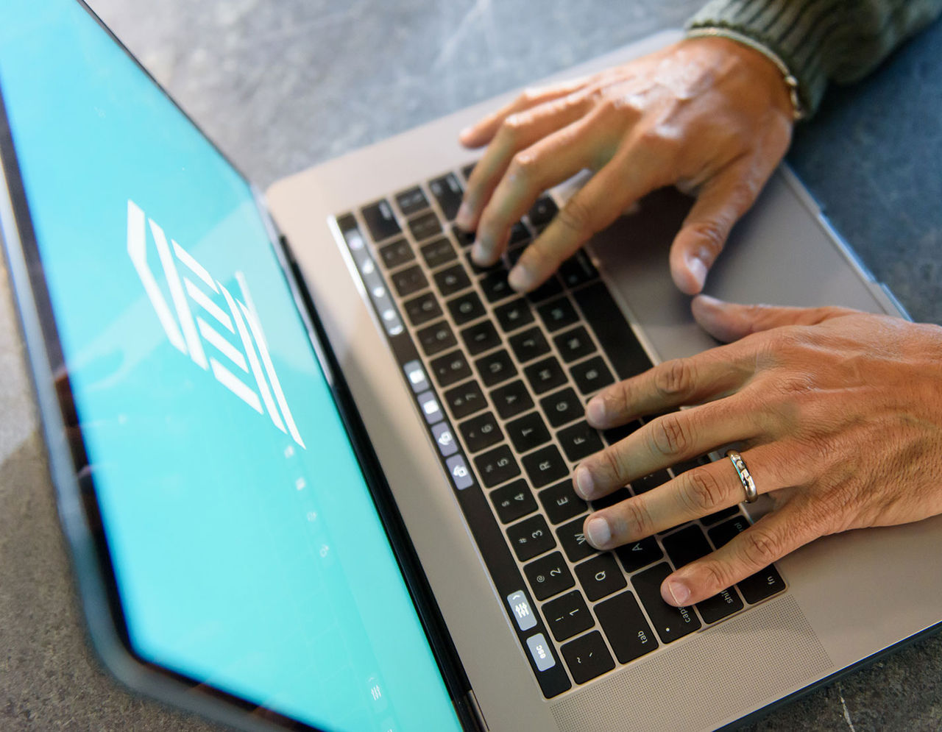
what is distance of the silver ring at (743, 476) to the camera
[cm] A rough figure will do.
The camera is 34 centimetres from the silver ring at (743, 476).
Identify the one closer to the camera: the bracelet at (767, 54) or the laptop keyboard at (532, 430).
The laptop keyboard, I think.
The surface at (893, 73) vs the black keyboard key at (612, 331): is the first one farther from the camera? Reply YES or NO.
YES
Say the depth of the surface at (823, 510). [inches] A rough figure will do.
The camera is 13 inches from the surface at (823, 510).
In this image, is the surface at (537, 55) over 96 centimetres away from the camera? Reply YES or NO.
NO
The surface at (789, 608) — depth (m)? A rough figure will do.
Depth: 0.33 metres.
